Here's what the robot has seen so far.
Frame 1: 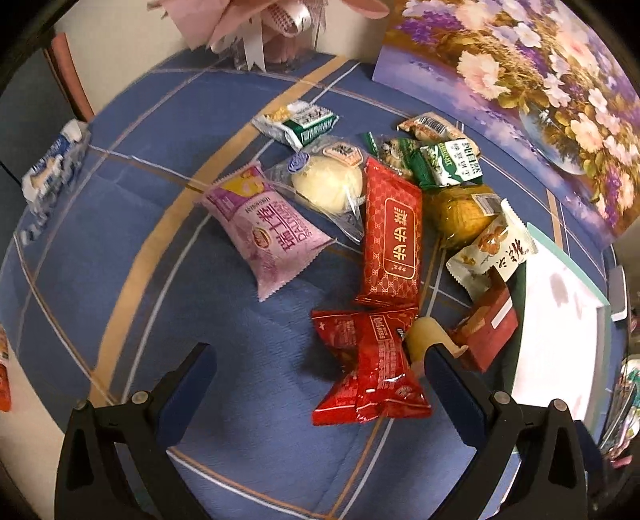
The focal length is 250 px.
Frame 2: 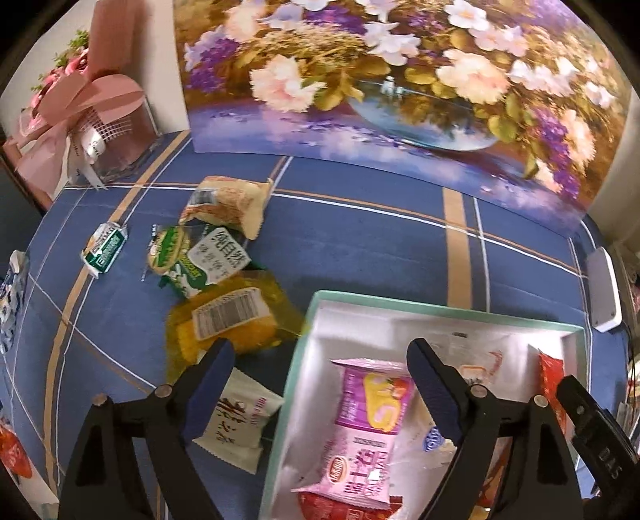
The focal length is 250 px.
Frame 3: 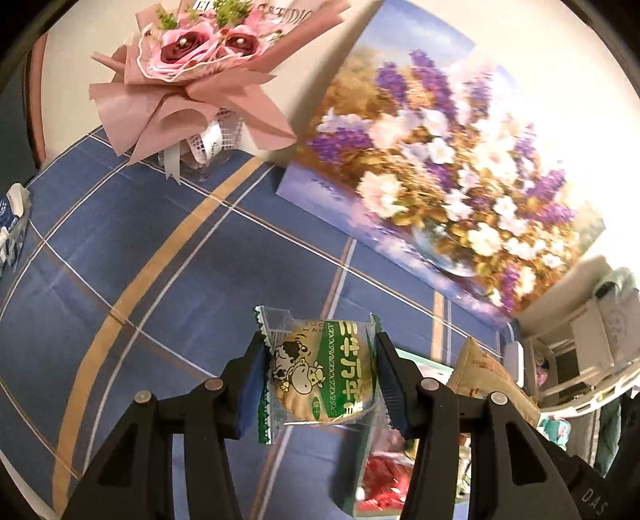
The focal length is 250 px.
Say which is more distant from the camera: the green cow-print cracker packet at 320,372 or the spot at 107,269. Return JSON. {"estimate": "spot at 107,269"}
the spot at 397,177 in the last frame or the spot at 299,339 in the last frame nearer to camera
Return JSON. {"estimate": "spot at 299,339 in the last frame"}
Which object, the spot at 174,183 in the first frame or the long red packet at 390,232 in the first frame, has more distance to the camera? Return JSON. {"estimate": "spot at 174,183 in the first frame"}
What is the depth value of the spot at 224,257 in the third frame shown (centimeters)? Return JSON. {"estimate_cm": 30.6}
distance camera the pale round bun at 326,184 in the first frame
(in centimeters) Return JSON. {"estimate_cm": 15.9}
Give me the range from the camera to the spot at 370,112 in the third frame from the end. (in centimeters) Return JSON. {"estimate_cm": 25.9}
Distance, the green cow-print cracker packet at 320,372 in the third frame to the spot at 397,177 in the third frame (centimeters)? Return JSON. {"estimate_cm": 32.6}
